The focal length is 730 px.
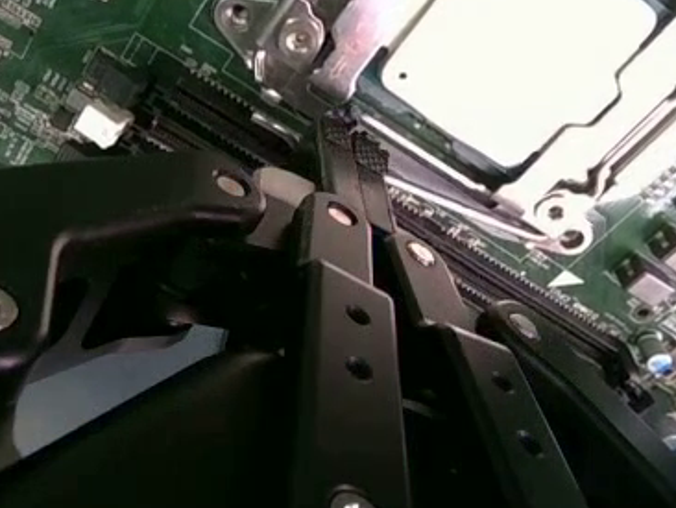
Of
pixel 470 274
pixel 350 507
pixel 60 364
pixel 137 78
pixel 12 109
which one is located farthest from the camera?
pixel 470 274

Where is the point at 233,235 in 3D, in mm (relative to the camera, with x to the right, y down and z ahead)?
(-16, -3, 108)

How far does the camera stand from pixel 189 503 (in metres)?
0.068

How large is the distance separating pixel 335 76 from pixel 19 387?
0.314ft

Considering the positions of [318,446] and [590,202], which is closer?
[318,446]

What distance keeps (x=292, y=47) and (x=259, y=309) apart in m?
0.060

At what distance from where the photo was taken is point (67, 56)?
0.495 ft

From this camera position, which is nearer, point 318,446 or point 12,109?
point 318,446

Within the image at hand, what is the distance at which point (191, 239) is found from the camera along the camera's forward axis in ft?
0.340

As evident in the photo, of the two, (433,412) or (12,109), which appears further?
(12,109)

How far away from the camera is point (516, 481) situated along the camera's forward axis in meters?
0.079

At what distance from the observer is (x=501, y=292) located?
0.187m

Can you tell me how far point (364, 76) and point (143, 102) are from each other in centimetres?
4.6

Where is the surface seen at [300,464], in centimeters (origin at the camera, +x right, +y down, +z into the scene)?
(-0.4, 1.9, 6.8)

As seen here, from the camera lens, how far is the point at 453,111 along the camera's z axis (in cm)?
15.1

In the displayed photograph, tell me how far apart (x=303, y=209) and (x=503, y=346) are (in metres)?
0.037

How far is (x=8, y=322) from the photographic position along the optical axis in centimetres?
6.9

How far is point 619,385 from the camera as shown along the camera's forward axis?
18.9 cm

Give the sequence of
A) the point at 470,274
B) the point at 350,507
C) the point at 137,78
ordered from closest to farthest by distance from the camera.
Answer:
the point at 350,507, the point at 137,78, the point at 470,274

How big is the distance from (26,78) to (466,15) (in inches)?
3.71

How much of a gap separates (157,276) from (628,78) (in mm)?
102

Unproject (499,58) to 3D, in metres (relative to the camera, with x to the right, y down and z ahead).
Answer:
(0.032, -0.039, 0.144)

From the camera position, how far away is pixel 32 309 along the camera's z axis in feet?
0.236
